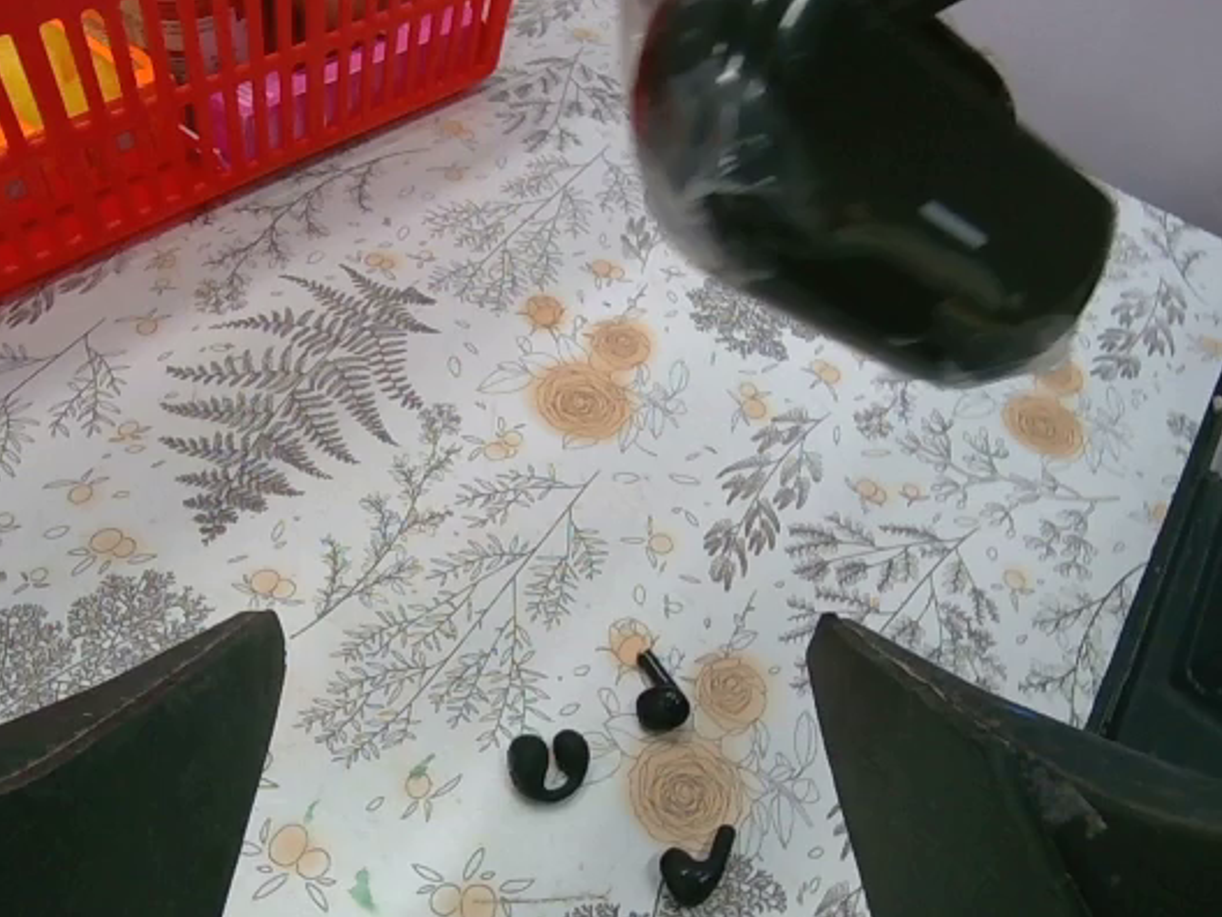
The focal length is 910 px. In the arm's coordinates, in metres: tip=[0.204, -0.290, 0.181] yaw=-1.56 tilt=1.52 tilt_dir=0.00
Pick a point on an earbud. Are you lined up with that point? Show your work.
Earbud: pixel (570, 751)
Spot straight below the gripper: (472, 897)
Offset right in the image ≈ 0.028 m
Offset up in the image ≈ 0.045 m
Image right, in the arm's axes = (cos(yaw), sin(yaw)) = (cos(-1.56), sin(-1.56)) = (0.011, -1.000)
Image up, in the arm's axes = (-sin(yaw), cos(yaw)) = (1.000, 0.011)
Move = offset right × image right + offset up × image up = 0.028 × (0.011, -1.000) + 0.045 × (1.000, 0.011) = (0.045, -0.028) m
New position = tip + move = (0.204, -0.290) + (0.045, -0.028) = (0.249, -0.318) m
Length of the move = √(0.045² + (-0.028)²) = 0.053 m
Lined up (within 0.02 m)? 0.053 ≥ 0.02, so no
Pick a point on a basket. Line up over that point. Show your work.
Basket: pixel (35, 112)
Spot straight below the gripper: (472, 897)
Offset right in the image ≈ -0.190 m
Offset up in the image ≈ 0.259 m
Image right, in the arm's axes = (cos(yaw), sin(yaw)) = (cos(-1.56), sin(-1.56)) = (0.011, -1.000)
Image up, in the arm's axes = (-sin(yaw), cos(yaw)) = (1.000, 0.011)
Move = offset right × image right + offset up × image up = -0.190 × (0.011, -1.000) + 0.259 × (1.000, 0.011) = (0.257, 0.193) m
New position = tip + move = (0.204, -0.290) + (0.257, 0.193) = (0.461, -0.097) m
Length of the move = √(0.257² + 0.193²) = 0.321 m
Lined up before moving (within 0.02 m)? 0.321 ≥ 0.02, so no
